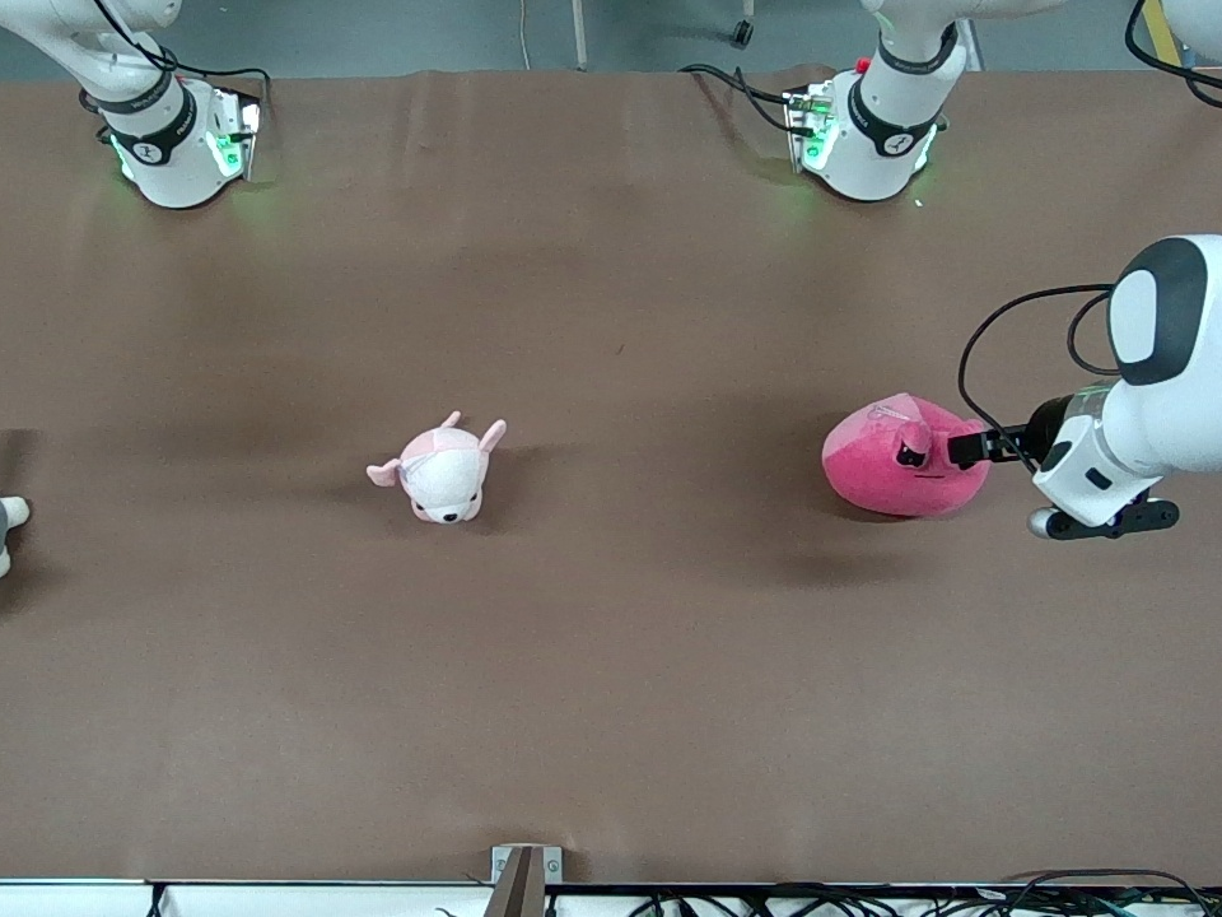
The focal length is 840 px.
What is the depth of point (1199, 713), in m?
1.007
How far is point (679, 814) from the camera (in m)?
0.980
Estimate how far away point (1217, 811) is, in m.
0.967
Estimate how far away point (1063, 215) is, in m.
1.272
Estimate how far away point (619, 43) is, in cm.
244.0
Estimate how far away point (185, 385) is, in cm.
118.7
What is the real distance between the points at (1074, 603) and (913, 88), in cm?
69.0
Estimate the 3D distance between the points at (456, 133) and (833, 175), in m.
0.584
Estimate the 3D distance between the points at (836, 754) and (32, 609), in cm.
101.8
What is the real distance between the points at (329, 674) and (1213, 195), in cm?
147.9
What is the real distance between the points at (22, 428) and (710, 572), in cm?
95.8
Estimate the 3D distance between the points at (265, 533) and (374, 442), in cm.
18.8
